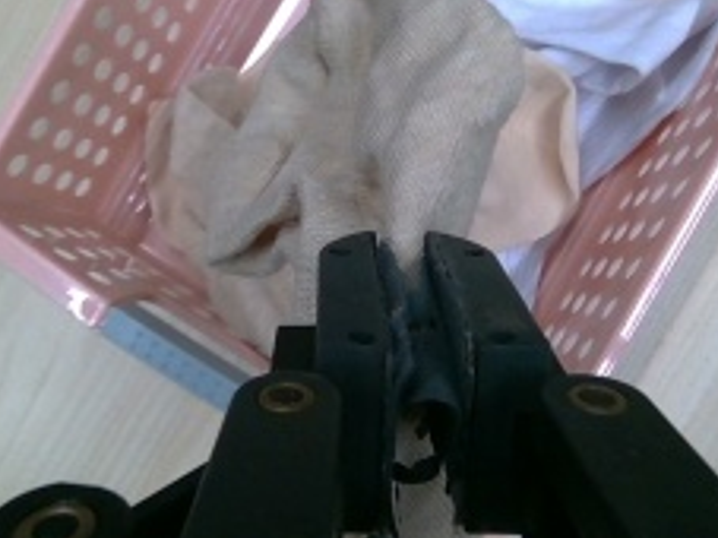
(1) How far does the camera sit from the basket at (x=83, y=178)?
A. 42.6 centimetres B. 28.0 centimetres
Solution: B. 28.0 centimetres
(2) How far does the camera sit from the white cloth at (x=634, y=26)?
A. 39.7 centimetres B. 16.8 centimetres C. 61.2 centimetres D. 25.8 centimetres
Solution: D. 25.8 centimetres
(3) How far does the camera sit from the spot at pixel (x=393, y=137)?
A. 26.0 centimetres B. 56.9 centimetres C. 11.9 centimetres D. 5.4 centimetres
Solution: C. 11.9 centimetres
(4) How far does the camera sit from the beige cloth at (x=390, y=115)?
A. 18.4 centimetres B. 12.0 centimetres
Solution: B. 12.0 centimetres
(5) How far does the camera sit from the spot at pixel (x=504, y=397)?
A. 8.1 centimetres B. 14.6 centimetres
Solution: A. 8.1 centimetres
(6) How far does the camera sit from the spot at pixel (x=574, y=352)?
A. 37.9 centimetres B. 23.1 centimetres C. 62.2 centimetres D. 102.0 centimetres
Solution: B. 23.1 centimetres
